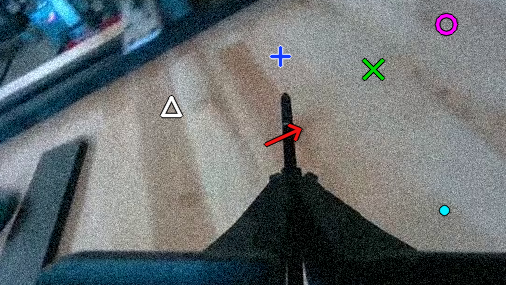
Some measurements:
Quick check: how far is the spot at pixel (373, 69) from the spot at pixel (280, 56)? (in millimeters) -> 92 mm
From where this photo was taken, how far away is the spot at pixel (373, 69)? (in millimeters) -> 237 mm
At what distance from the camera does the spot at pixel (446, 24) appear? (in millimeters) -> 238 mm
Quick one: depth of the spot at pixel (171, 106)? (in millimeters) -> 307 mm
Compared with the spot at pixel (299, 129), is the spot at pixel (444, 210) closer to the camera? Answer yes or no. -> Yes
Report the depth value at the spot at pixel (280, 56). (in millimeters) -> 291 mm
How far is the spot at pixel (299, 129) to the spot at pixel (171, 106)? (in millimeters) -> 144 mm
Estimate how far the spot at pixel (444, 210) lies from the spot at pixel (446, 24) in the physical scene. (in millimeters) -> 165 mm
